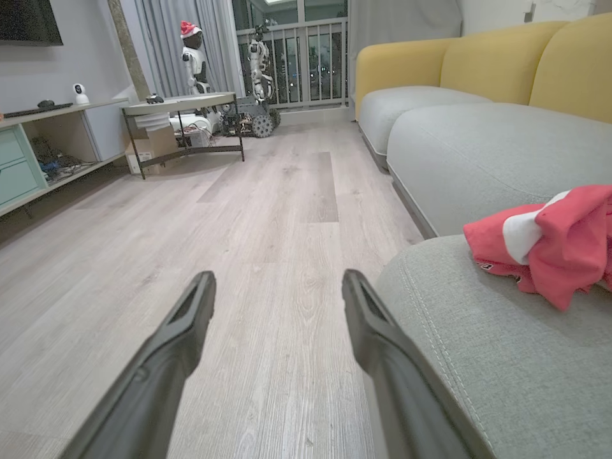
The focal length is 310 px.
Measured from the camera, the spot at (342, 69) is 3.61 metres away.
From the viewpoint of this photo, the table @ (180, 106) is 2.10 metres away.
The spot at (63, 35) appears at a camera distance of 2.10 metres.
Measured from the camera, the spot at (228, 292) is 0.96 metres away.
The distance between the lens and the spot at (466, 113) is 1.26 metres.
